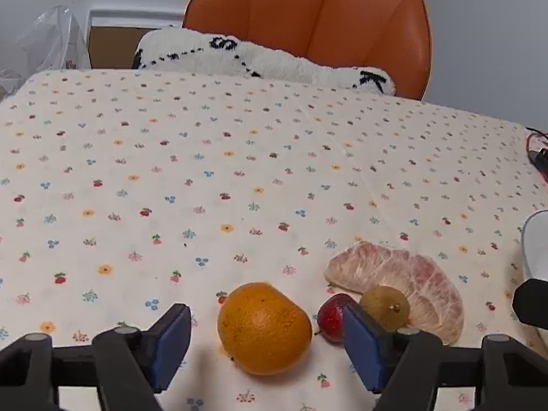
Prompt: From what you can see, is the orange located at [265, 330] too wide to fit between fingers opened to 0.02 m?
Response: yes

Prompt: To sit in the horizontal centre of the image, should the brown-green fruit located at [384, 303] move right or left?
Response: left

Prompt: In this image, would the orange located at [265, 330] be right or left of the brown-green fruit located at [384, 303]?
Response: left

